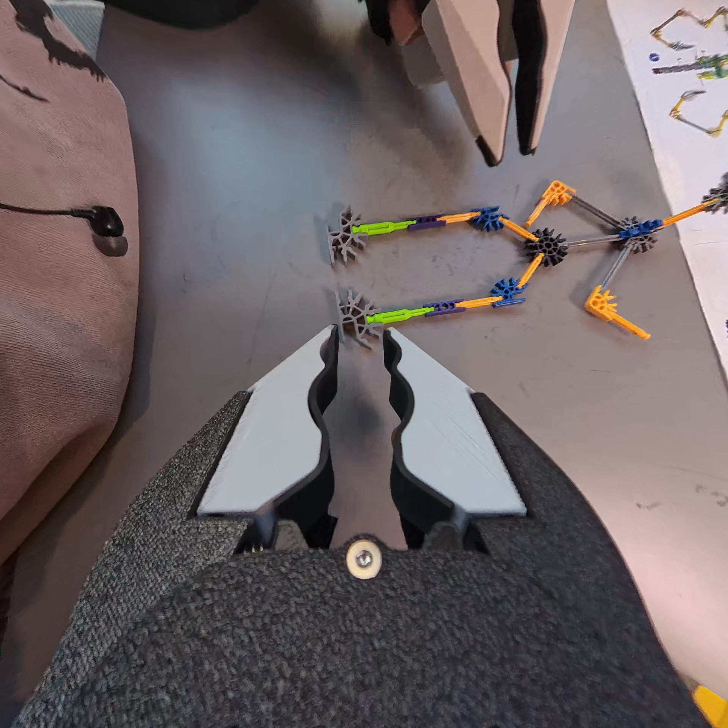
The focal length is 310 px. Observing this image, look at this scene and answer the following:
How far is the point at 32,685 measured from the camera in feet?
0.458

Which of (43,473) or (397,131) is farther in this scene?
(397,131)

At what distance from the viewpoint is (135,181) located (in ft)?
0.563

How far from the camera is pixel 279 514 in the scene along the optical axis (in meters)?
0.064

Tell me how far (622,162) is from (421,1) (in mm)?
154

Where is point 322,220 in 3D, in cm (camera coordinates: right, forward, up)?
(-2.5, 18.2, 8.5)

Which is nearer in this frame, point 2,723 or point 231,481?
point 231,481

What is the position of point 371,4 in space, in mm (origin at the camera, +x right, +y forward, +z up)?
(4, 152, 179)

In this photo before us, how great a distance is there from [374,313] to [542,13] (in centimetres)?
13.8

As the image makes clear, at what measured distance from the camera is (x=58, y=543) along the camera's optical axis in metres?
0.150

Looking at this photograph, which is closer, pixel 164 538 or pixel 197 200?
pixel 164 538

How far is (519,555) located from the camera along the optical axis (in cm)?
5.6

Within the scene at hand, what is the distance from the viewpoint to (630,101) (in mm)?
195

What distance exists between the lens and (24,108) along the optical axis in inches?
5.06

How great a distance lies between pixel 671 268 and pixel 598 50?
0.155m

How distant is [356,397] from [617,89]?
259mm

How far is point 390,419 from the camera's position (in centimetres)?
16.3
